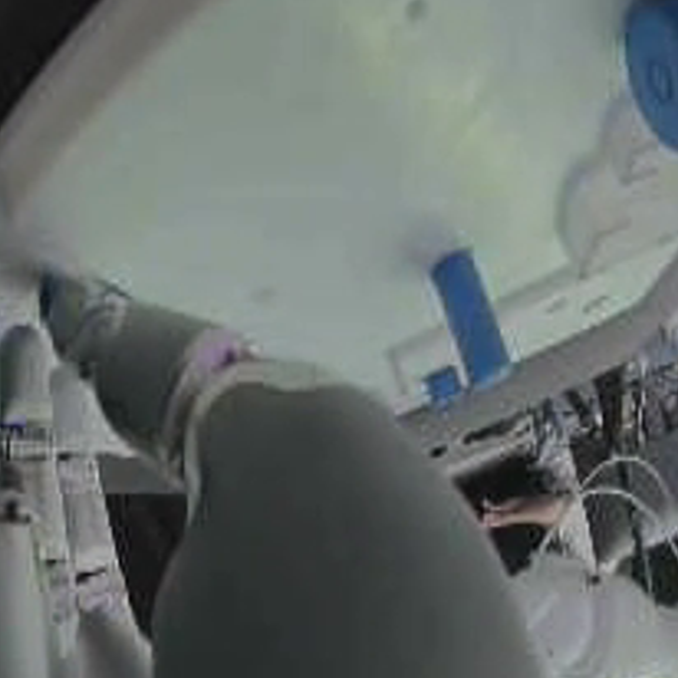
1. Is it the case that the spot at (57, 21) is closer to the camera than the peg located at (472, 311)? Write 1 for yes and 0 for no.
1
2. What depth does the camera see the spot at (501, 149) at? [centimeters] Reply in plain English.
The spot at (501, 149) has a depth from the camera of 13.0 centimeters.
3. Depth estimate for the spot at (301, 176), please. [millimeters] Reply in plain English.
The distance from the camera to the spot at (301, 176) is 104 millimeters.
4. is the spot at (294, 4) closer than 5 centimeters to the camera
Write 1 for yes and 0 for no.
0
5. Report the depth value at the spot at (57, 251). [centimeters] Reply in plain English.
Looking through the camera, the spot at (57, 251) is about 8.5 centimeters away.
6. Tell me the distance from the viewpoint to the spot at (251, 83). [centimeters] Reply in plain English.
The spot at (251, 83) is at a depth of 7.8 centimeters.
